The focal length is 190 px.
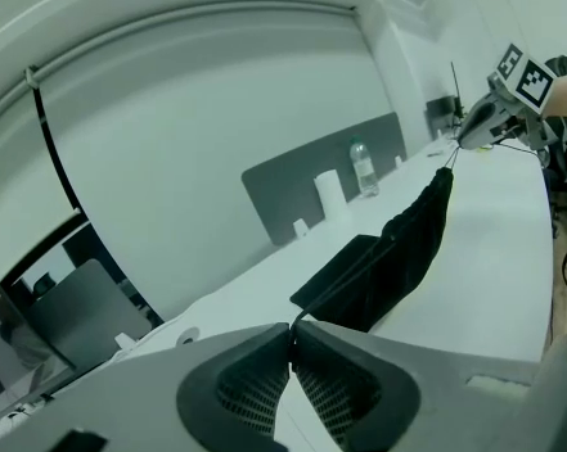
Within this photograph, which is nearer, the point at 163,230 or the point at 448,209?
the point at 448,209

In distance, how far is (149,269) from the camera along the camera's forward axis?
0.64 metres

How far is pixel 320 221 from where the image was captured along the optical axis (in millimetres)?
625

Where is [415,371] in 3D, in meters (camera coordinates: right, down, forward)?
(0.041, 0.046, 0.045)

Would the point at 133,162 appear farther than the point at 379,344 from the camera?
Yes

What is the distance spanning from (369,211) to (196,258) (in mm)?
641

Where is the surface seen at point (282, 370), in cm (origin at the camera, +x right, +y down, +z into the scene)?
(-0.1, 7.9, 9.3)

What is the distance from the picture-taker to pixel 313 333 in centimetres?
8.8

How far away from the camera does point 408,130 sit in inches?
43.09

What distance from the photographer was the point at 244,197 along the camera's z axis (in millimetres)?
762

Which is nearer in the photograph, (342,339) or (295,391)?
(342,339)

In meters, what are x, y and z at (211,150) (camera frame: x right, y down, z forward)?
(-0.268, -0.277, 0.675)

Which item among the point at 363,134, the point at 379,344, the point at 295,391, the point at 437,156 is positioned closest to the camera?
the point at 379,344

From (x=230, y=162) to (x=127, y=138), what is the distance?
1.250 feet

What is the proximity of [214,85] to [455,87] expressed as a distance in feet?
7.39

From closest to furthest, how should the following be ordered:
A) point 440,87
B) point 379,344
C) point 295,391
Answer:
point 379,344
point 295,391
point 440,87

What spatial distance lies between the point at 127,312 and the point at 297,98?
1.00m

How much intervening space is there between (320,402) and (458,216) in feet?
1.59

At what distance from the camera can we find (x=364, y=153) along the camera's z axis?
1.934 ft

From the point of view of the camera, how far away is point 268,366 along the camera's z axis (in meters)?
0.08

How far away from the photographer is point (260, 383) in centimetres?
7.3

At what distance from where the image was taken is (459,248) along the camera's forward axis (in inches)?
11.17

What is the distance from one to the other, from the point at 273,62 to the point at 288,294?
0.92 meters
